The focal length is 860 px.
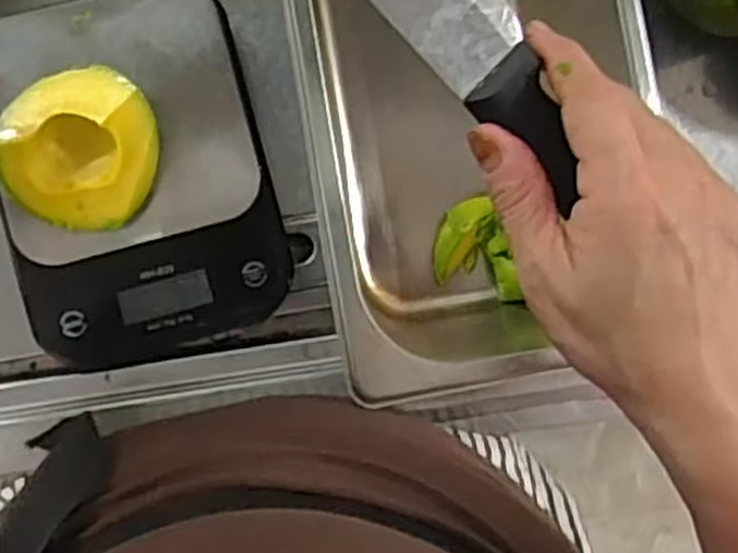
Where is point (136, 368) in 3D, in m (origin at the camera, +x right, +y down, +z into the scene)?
(-0.129, 0.050, 0.477)

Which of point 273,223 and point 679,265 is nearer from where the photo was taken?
point 679,265

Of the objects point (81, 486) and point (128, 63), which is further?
point (128, 63)

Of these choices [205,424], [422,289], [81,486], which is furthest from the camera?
[422,289]

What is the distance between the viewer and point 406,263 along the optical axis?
505 millimetres

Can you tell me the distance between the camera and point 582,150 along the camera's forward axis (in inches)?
11.11

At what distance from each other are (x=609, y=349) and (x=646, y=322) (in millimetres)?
15

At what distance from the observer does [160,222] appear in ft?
1.482

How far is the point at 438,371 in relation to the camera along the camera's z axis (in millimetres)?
405

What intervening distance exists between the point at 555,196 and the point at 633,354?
0.186 feet

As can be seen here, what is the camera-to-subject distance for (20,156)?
1.301ft

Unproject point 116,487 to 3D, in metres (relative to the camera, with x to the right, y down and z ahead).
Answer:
(-0.100, 0.082, 0.342)

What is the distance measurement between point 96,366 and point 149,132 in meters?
0.136

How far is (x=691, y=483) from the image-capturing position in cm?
29.7

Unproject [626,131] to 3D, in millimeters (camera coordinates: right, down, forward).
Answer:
(82, -47, 279)

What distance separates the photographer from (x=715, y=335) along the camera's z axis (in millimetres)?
287

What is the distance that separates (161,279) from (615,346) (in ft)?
0.861

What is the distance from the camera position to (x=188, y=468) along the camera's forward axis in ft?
1.146

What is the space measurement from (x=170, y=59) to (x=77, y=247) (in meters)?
0.112

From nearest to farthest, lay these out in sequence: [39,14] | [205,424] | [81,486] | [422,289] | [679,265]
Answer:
[679,265], [81,486], [205,424], [39,14], [422,289]

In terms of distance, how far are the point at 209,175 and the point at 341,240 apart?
0.097m

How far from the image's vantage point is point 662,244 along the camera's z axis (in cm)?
27.4

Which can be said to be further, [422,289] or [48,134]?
[422,289]
